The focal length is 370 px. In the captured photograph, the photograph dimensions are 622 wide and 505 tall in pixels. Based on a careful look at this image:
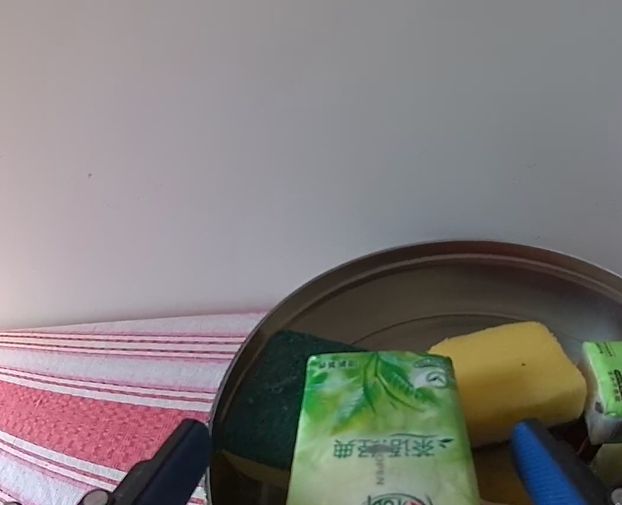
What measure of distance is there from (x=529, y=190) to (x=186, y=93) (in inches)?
8.44

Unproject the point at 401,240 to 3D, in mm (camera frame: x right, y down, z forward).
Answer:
(56, -8, 222)

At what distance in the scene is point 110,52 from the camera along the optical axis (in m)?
0.171

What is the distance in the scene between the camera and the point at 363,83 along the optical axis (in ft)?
0.593

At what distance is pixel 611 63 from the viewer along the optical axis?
151mm

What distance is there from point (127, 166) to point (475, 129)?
20.9cm

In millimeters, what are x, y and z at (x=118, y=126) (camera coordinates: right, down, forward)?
(-119, -82, 193)

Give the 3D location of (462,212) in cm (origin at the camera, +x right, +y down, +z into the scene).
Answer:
(9.2, -2.7, 21.0)

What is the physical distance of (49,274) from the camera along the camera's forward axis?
0.246 m

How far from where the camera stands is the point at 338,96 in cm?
18.5

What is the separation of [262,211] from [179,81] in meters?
0.095

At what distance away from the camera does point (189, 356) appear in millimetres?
234

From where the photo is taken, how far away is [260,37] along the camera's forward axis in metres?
0.171

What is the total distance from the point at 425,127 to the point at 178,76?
0.142 m

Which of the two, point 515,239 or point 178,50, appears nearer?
point 178,50

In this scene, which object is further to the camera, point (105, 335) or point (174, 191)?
point (105, 335)

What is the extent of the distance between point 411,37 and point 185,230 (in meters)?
0.177

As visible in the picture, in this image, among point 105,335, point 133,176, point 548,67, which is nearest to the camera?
point 548,67

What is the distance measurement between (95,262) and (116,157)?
8.5 cm

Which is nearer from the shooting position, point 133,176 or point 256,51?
point 256,51

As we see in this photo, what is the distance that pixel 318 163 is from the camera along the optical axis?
20.3 centimetres

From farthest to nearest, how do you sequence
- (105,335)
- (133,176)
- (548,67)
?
(105,335) > (133,176) > (548,67)

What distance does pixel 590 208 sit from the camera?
0.199 m
